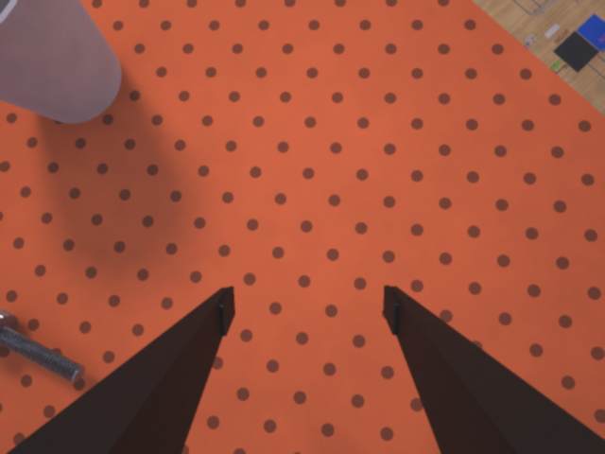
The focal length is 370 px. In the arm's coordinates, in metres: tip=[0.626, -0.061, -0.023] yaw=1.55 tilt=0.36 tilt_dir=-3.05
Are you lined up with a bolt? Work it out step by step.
Bolt: pixel (36, 350)
Where the gripper would land: (313, 290)
Offset right in the picture ≈ -0.162 m
Offset up in the picture ≈ -0.033 m
Picture right, in the arm's axes = (cos(yaw), sin(yaw)) = (cos(1.55), sin(1.55)) = (0.021, 1.000)
Picture up, in the arm's axes = (-sin(yaw), cos(yaw)) = (-1.000, 0.021)
Move = offset right · picture right + offset up · picture up = -0.162 · (0.021, 1.000) + (-0.033) · (-1.000, 0.021) = (0.030, -0.163) m
Goal = tip + move = (0.626, -0.061) + (0.030, -0.163) = (0.656, -0.224) m
Length of the move = √(0.030² + (-0.163)²) = 0.166 m
Lined up (within 0.02 m)? 0.166 ≥ 0.02, so no
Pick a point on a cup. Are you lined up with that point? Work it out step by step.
Cup: pixel (56, 60)
Where the gripper would land: (313, 290)
Offset right in the picture ≈ -0.130 m
Offset up in the picture ≈ 0.120 m
Picture right, in the arm's axes = (cos(yaw), sin(yaw)) = (cos(1.55), sin(1.55)) = (0.021, 1.000)
Picture up, in the arm's axes = (-sin(yaw), cos(yaw)) = (-1.000, 0.021)
Move = offset right · picture right + offset up · picture up = -0.130 · (0.021, 1.000) + 0.120 · (-1.000, 0.021) = (-0.123, -0.127) m
Goal = tip + move = (0.626, -0.061) + (-0.123, -0.127) = (0.503, -0.188) m
Length of the move = √((-0.123)² + (-0.127)²) = 0.177 m
Lined up (within 0.02 m)? 0.177 ≥ 0.02, so no
